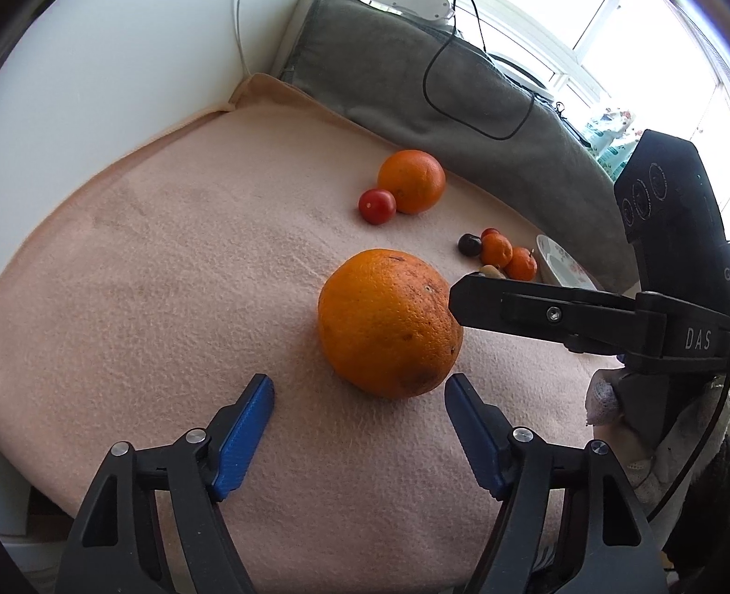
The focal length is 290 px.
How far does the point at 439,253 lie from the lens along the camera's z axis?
0.242 metres

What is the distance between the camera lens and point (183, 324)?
4.29 inches

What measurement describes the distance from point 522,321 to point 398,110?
1.168 ft

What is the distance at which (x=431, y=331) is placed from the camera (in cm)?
10.7

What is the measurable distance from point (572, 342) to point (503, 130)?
1.195 ft

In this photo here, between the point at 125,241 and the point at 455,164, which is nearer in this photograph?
the point at 125,241

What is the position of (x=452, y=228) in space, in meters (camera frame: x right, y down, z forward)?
(0.091, -0.072, 0.285)

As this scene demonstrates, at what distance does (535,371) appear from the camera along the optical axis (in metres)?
0.195

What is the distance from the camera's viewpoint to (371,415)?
0.405 ft

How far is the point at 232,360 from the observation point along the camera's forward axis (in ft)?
0.365

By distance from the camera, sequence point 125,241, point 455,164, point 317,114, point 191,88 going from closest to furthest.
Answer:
point 125,241 < point 191,88 < point 317,114 < point 455,164

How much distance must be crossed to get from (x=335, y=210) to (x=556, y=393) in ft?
0.765

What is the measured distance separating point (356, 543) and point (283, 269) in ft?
0.462

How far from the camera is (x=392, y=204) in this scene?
0.222 meters

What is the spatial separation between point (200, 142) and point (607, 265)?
69.2cm

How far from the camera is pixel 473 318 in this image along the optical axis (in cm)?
9.1

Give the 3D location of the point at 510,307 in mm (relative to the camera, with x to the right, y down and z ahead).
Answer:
(43, 3, 78)

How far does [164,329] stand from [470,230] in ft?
0.981

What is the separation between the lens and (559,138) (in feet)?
0.971

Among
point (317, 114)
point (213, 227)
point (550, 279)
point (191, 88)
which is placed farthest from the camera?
point (317, 114)

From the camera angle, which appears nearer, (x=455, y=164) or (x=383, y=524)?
(x=383, y=524)

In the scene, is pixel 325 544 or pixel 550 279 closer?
pixel 325 544

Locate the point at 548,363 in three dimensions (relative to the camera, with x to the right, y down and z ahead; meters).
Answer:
(0.161, 0.057, 0.210)
